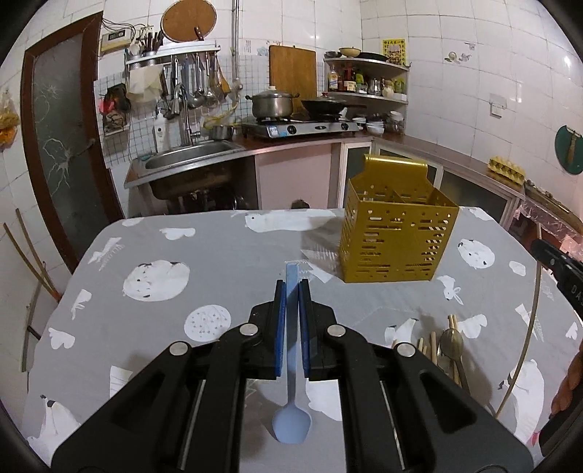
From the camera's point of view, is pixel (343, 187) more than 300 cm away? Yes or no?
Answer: no
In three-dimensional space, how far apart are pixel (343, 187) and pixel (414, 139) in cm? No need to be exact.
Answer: 82
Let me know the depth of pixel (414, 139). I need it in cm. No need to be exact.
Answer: 156
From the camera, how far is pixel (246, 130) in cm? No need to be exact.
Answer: 128
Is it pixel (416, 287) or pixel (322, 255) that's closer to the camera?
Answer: pixel (416, 287)
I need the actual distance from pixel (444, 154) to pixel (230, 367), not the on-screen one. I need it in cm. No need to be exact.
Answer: 160
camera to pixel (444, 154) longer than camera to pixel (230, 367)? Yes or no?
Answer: yes
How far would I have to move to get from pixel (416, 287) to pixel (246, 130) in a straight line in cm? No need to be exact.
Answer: 130
